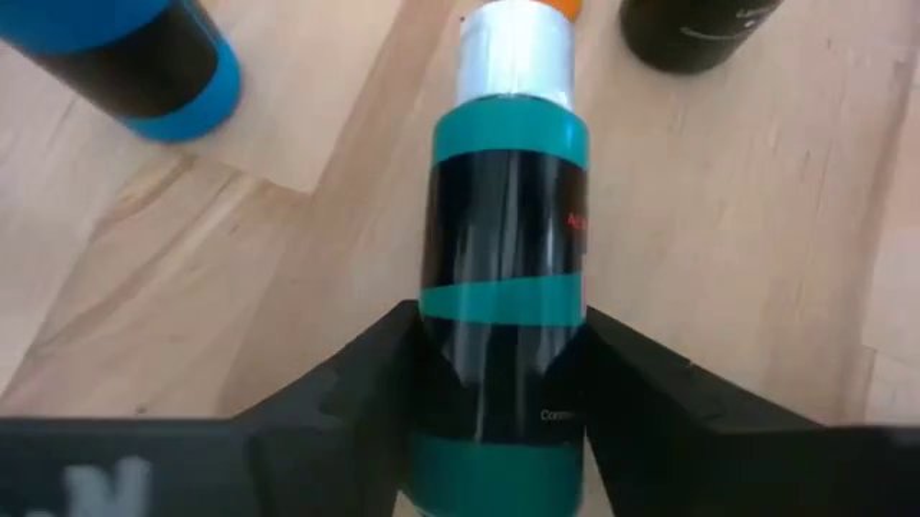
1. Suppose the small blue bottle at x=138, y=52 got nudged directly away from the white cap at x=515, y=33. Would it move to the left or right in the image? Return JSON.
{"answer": "left"}
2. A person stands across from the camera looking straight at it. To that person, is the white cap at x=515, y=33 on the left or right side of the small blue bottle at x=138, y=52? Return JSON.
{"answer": "left"}
